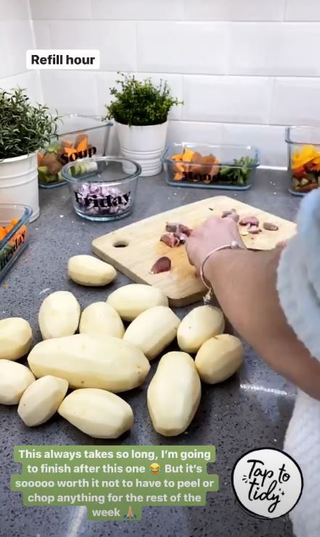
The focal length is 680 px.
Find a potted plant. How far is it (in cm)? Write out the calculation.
Pixel: (141, 120)
Edges: (133, 75), (148, 175)
Size in the image = √((148 - 133)² + (175 - 75)²) = 101 px
Actual size ≈ 18.6 cm
Depth = focal length × actual size / size in the image = 680 × 18.6 / 101 = 125.2 cm
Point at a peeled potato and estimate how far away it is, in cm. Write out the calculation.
Pixel: (91, 361)
Edges: (29, 355), (149, 369)
Size in the image = √((149 - 29)² + (369 - 355)²) = 121 px
Actual size ≈ 13.9 cm
Depth = focal length × actual size / size in the image = 680 × 13.9 / 121 = 78.1 cm
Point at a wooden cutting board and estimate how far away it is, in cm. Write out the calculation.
Pixel: (150, 248)
Edges: (104, 260), (294, 223)
Size in the image = √((294 - 104)² + (260 - 223)²) = 194 px
Actual size ≈ 29.2 cm
Depth = focal length × actual size / size in the image = 680 × 29.2 / 194 = 102.4 cm
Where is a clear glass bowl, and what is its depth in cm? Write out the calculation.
Pixel: (210, 165)
Edges: (163, 162), (257, 167)
Size in the image = √((257 - 163)² + (167 - 162)²) = 94 px
Actual size ≈ 17.1 cm
Depth = focal length × actual size / size in the image = 680 × 17.1 / 94 = 123.7 cm
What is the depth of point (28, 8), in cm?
129.7
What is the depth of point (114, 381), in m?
0.779
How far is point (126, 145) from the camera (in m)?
1.287
